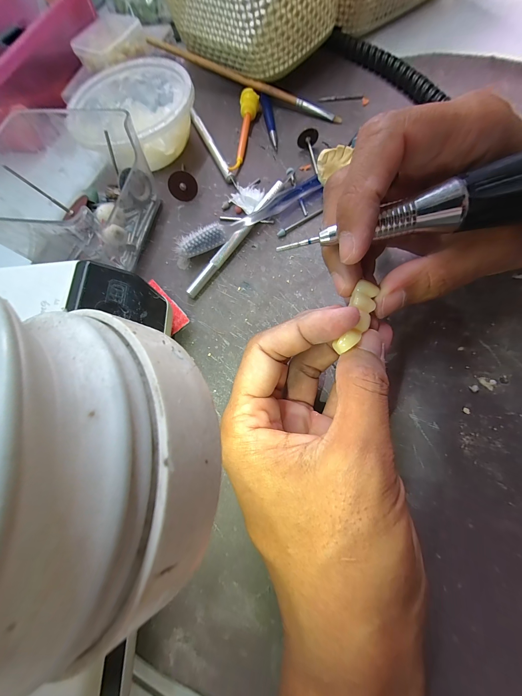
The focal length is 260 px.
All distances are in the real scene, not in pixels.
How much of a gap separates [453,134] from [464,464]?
0.502 ft

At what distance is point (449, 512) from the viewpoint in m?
0.135

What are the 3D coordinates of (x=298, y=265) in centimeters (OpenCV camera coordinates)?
(2.7, -6.1, 19.3)

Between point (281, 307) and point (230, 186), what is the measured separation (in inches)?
4.88

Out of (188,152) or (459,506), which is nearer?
(459,506)

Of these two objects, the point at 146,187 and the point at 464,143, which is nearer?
the point at 464,143

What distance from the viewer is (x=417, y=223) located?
0.106 metres

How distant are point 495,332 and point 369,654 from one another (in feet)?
0.571

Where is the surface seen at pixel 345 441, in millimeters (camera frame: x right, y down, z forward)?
(29, 32, 89)

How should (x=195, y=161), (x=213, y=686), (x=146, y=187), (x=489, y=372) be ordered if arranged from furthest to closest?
(x=195, y=161), (x=146, y=187), (x=489, y=372), (x=213, y=686)

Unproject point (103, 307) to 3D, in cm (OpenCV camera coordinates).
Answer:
(-7.5, -2.0, 12.6)

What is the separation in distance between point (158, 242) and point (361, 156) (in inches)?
6.73

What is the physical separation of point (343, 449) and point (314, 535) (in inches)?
1.08

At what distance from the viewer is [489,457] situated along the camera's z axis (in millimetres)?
142

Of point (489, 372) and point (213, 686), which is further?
point (489, 372)

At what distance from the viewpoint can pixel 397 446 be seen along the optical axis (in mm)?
148

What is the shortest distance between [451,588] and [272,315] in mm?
170

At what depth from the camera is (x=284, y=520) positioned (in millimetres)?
88

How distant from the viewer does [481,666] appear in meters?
0.117

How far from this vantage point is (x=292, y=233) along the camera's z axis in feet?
0.666

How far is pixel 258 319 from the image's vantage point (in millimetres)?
183

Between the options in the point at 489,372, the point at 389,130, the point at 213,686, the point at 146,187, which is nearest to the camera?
the point at 389,130

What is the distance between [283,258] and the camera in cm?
19.6
